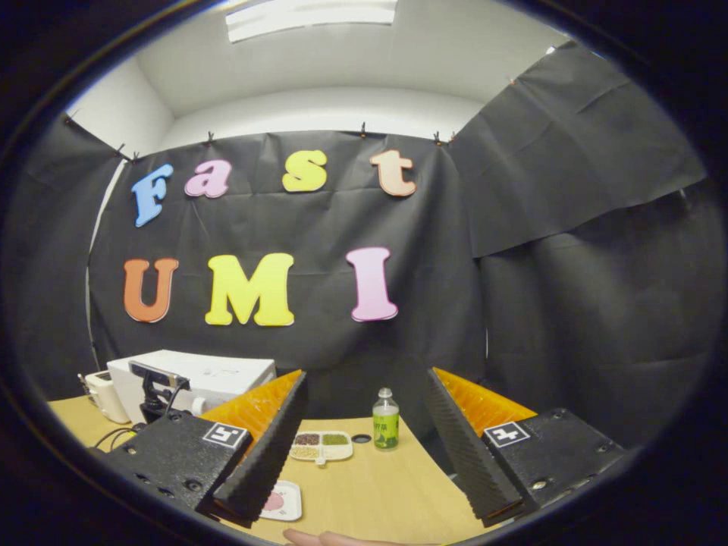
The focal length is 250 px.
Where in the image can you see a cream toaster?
(102, 394)

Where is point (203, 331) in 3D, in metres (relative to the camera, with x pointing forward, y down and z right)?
(0.736, 0.246, -0.597)

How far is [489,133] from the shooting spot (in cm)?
72.8

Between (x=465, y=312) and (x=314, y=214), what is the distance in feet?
2.325

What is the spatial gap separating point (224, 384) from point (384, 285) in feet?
2.030

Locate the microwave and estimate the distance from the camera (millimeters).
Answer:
(205, 375), 418 millimeters

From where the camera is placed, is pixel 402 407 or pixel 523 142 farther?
pixel 402 407

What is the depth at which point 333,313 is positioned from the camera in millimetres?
808

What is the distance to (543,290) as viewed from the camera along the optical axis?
0.565 meters

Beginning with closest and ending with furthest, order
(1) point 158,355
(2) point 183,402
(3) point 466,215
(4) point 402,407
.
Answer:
(2) point 183,402 → (1) point 158,355 → (4) point 402,407 → (3) point 466,215

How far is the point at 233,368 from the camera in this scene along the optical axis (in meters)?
0.507

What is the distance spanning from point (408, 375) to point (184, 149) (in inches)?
59.97

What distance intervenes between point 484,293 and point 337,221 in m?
0.633

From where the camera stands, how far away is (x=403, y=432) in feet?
1.790

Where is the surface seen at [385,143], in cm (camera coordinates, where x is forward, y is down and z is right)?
(100.2, -69.9, 10.6)

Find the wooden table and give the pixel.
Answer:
(371, 493)

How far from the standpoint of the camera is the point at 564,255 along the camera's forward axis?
494 mm

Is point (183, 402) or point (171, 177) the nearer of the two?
point (183, 402)

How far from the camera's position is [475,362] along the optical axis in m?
0.806

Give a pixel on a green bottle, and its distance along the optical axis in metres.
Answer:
(386, 419), 0.457 metres

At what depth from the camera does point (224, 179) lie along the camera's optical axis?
86.2 centimetres
